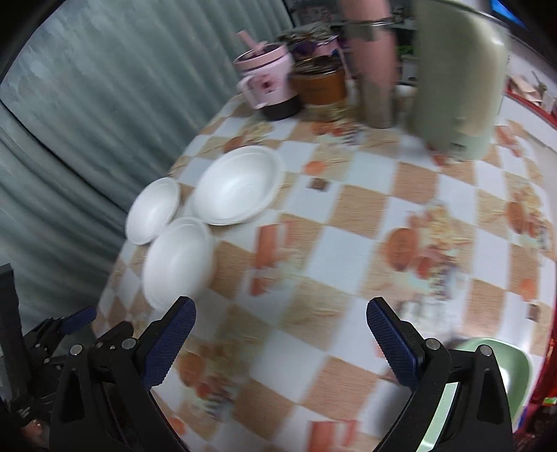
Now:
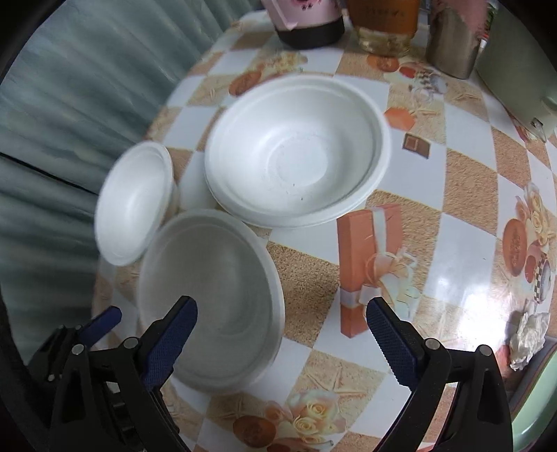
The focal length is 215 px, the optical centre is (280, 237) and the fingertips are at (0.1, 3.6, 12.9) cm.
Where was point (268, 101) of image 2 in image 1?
[231, 162]
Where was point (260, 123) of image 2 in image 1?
[228, 175]
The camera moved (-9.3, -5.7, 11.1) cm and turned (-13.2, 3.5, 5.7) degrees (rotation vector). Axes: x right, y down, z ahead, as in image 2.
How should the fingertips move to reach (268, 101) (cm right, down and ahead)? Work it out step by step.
Match in image 1: (231, 162)
Lens distortion: too large to triangulate
Depth ~ 15.4 cm
Right of the camera ~ -1.0 cm
Down from the camera ~ -11.4 cm
Offset = (right, down, depth) - fingertips = (-1.0, -11.4, 15.4) - (0.1, 3.6, 12.9) = (-1.1, -15.0, 2.5) cm
Between the fingers? no
